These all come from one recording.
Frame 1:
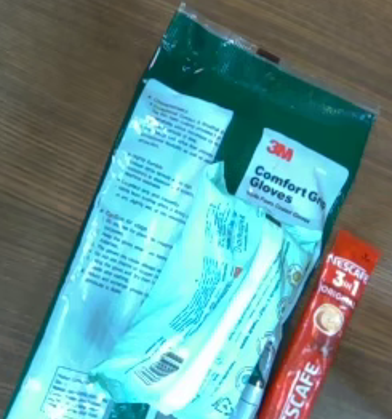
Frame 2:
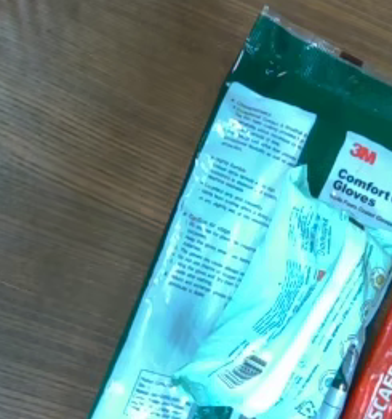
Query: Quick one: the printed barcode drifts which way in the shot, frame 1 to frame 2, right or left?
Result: right
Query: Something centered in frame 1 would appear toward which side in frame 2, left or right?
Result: right
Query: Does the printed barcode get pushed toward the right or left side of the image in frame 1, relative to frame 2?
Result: left
